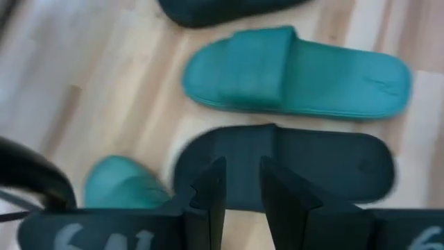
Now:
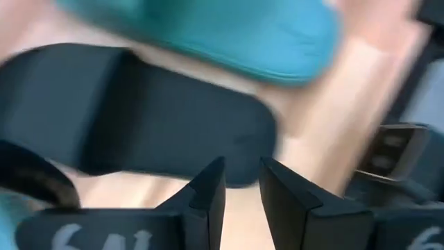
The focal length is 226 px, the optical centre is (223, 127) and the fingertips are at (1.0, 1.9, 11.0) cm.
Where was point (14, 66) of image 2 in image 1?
[194, 147]
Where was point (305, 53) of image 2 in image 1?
[386, 95]
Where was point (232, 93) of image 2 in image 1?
[342, 135]
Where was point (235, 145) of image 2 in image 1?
[358, 171]
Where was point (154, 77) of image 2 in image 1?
[284, 136]
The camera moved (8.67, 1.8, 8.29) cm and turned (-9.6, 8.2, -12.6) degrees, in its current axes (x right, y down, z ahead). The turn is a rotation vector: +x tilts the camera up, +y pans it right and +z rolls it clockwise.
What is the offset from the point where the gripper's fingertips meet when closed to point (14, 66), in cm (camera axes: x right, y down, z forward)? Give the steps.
Same point in image 1: (194, 147)
Lens distortion: small
Without the rotation = (194, 147) rotated by (9.6, -8.2, 12.6) degrees = (161, 99)
Disparity in x = 161 - 14 = 147 px
Pixels from centre = 161 - 223 = -62 px
Depth = (focal length * move right - pixels from centre * move ahead) / disparity = (226 * 8.67 - (-62) * 8.29) / 147 = (1959.42 - (-513.98)) / 147 = 2473.4 / 147 = 16.8 cm
Right of the camera ~ -15.8 cm
Down from the camera ~ -4.6 cm
From the fingertips = (right, down, depth) - fingertips = (-15.8, -4.6, 16.8) - (1.0, 1.9, 11.0) = (-16.8, -6.5, 5.8) cm
Would closing now pinch that exact spot? no
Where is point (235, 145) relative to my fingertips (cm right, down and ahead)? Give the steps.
Same point in image 1: (358, 171)
Lens distortion: small
Without the rotation = (358, 171) rotated by (9.6, -8.2, 12.6) degrees = (307, 154)
Disparity in x = 307 - 235 = 72 px
Pixels from centre = 307 - 223 = 84 px
Depth = (focal length * move right - pixels from centre * move ahead) / disparity = (226 * 8.67 - 84 * 8.29) / 72 = (1959.42 - 696.36) / 72 = 1263.06 / 72 = 17.5 cm
Right of the camera = (x - centre x) * depth / focal length = (235 - 223) * 17.5 / 226 = 0.9 cm
Down from the camera = (y - centre y) * depth / focal length = (145 - 127) * 17.5 / 226 = 1.4 cm
From the fingertips = (right, down, depth) - fingertips = (0.9, 1.4, 17.5) - (1.0, 1.9, 11.0) = (-0.1, -0.5, 6.5) cm
Would closing now pinch that exact spot? no
